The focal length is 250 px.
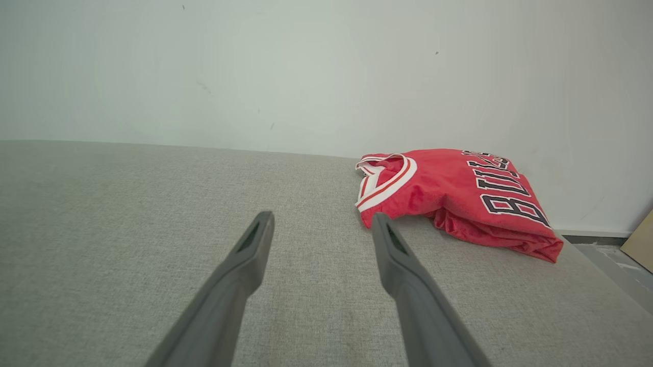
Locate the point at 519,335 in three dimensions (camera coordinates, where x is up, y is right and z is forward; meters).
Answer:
(-0.120, 0.152, 0.188)

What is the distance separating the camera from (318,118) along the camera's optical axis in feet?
2.01

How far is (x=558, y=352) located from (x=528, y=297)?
48mm

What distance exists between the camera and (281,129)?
2.051 ft

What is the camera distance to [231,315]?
0.220ft

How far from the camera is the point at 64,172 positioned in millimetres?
310

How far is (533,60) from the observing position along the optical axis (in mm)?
558

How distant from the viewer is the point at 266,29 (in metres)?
0.52

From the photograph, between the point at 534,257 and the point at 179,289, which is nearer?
the point at 179,289

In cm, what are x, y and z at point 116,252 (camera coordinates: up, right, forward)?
(-6.1, -18.1, 21.1)

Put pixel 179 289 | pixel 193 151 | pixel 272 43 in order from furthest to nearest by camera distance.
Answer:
pixel 272 43 → pixel 193 151 → pixel 179 289

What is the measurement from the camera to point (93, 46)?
532 millimetres

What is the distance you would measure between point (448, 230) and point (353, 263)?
0.373 ft

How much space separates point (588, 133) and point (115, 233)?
1.01 meters

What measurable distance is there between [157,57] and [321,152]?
1.413 feet

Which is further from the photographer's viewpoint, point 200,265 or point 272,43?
point 272,43

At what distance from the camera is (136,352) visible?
15.4cm

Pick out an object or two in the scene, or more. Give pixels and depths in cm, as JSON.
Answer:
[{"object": "garment", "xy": [449, 193], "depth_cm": 25.5}]
